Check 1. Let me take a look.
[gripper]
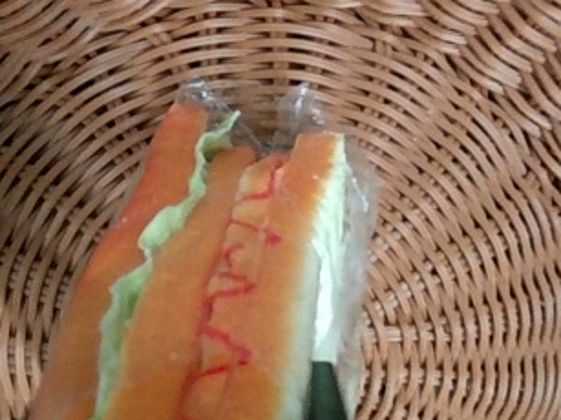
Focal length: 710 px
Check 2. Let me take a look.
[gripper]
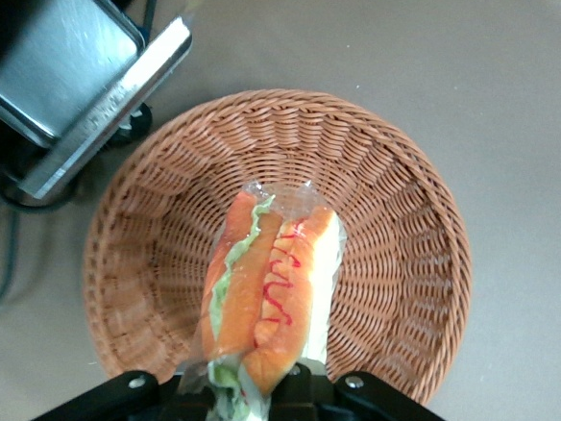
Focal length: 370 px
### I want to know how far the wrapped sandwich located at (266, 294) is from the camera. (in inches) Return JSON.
{"estimate_in": 5.0}

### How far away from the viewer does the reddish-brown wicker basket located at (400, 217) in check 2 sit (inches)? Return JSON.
{"estimate_in": 12.3}

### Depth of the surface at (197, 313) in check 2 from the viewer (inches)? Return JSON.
{"estimate_in": 12.4}

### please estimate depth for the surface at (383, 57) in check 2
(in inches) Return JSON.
{"estimate_in": 13.0}

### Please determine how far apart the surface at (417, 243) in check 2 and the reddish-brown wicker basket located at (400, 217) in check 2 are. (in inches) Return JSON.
{"estimate_in": 1.0}

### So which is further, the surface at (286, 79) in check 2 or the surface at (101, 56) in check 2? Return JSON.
{"estimate": "surface at (286, 79) in check 2"}

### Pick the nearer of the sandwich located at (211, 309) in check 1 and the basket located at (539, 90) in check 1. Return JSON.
{"estimate": "sandwich"}

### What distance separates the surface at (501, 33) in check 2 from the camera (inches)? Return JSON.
{"estimate_in": 13.1}

